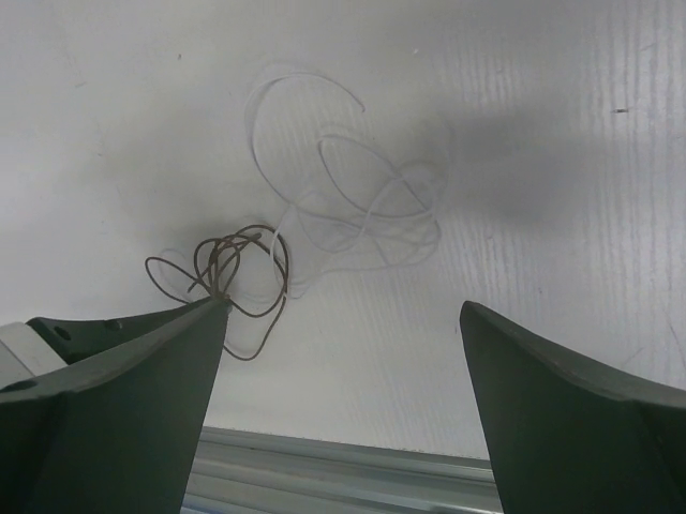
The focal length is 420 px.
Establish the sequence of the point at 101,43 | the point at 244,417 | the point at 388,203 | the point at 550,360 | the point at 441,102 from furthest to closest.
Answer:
the point at 244,417 > the point at 101,43 > the point at 388,203 > the point at 441,102 > the point at 550,360

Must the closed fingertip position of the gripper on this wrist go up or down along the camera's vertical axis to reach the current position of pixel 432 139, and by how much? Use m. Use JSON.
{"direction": "up", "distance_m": 0.069}

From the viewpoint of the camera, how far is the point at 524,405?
3.89 inches

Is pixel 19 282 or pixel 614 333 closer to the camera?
pixel 614 333

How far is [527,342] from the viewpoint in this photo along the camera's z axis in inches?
4.06

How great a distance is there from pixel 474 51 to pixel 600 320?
13.2 centimetres

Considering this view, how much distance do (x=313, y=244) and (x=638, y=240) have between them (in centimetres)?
15.4

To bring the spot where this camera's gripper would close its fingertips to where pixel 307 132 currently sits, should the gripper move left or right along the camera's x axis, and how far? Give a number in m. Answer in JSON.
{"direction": "left", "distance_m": 0.021}

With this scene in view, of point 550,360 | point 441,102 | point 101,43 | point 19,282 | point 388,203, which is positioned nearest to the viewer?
point 550,360

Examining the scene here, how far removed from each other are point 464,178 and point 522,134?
1.18 inches

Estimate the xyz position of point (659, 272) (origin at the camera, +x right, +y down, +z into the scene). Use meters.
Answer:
(0.129, 0.009, 0.178)

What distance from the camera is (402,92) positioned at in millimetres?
196

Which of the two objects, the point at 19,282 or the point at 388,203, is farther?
the point at 19,282

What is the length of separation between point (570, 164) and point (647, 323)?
79 millimetres

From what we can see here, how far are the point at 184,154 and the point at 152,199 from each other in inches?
1.81

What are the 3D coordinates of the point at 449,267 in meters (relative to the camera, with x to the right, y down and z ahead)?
(0.049, 0.008, 0.214)

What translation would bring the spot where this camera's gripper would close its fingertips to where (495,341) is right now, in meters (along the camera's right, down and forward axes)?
(0.041, 0.007, -0.032)

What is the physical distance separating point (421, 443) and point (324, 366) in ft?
0.25

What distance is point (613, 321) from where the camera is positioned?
0.631ft

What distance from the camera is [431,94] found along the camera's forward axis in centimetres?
19.2

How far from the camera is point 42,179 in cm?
32.3

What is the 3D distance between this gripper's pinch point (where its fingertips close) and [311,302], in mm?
111

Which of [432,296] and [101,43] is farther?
[101,43]

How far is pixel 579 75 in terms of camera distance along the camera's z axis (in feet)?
0.55

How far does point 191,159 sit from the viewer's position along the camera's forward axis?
10.19 inches

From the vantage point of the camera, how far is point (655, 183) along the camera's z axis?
169 millimetres

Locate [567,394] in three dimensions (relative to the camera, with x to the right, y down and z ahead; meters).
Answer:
(0.041, 0.027, 0.080)
